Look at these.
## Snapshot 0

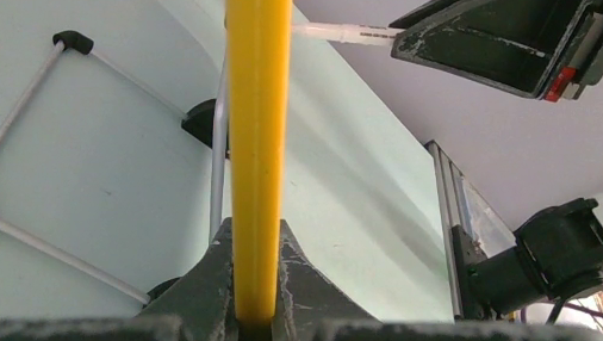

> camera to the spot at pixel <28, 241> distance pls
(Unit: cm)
Approximately 22.0 centimeters.
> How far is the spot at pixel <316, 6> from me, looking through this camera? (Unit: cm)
Its depth is about 75.7 centimeters.
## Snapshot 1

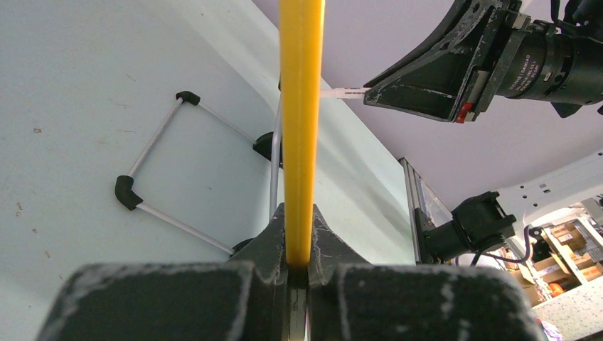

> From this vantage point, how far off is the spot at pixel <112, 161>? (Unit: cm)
About 22.8 centimeters.
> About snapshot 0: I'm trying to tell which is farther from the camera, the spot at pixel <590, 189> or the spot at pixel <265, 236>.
Probably the spot at pixel <590, 189>.
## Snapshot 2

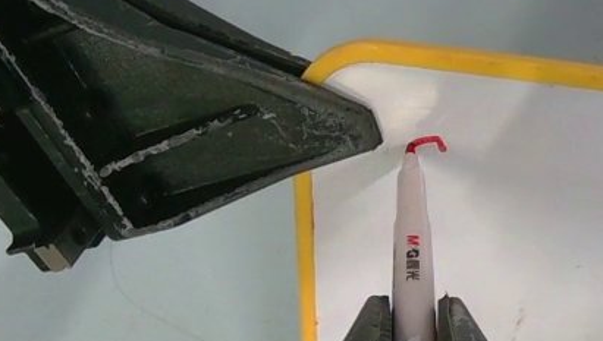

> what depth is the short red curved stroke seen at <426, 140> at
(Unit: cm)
Estimated at 19.2 centimeters.
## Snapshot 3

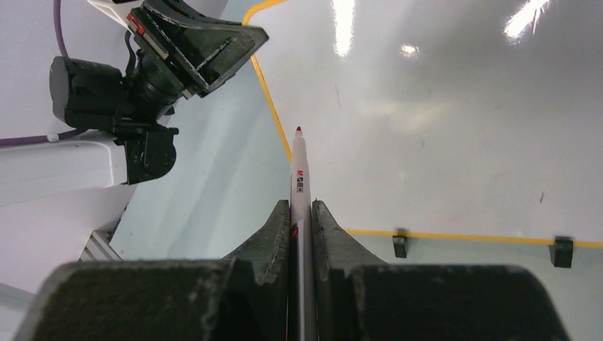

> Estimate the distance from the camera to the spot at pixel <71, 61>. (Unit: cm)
It's about 30.6 centimeters away.
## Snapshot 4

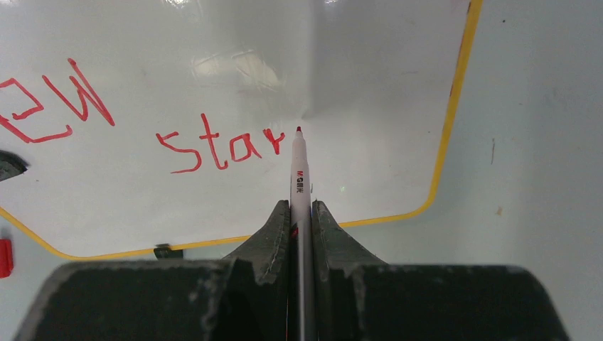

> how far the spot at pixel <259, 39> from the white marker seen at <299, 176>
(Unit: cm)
Close to 8.0 centimeters.
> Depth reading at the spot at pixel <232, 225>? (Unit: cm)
Estimated at 27.0 centimeters.
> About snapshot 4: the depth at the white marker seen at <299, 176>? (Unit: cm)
15.1 centimeters.
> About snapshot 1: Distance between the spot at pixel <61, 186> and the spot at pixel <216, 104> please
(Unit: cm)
approx 19.9 centimeters
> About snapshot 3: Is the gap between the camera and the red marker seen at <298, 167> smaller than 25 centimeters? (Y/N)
Y.
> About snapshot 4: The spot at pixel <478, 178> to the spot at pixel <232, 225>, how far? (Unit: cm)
That's roughly 23.6 centimeters.
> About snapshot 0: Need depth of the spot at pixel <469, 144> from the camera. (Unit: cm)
About 84.7 centimeters.
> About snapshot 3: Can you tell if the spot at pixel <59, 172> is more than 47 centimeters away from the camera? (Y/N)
N.
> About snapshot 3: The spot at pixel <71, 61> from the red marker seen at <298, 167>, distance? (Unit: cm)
About 29.5 centimeters, straight-line.
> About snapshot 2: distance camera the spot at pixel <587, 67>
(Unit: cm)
Approximately 16.8 centimeters.
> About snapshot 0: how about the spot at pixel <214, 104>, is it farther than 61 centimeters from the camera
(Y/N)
N.
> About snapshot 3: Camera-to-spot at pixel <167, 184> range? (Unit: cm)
Estimated at 61.8 centimeters.
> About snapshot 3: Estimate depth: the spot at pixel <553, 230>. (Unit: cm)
Estimated at 28.6 centimeters.
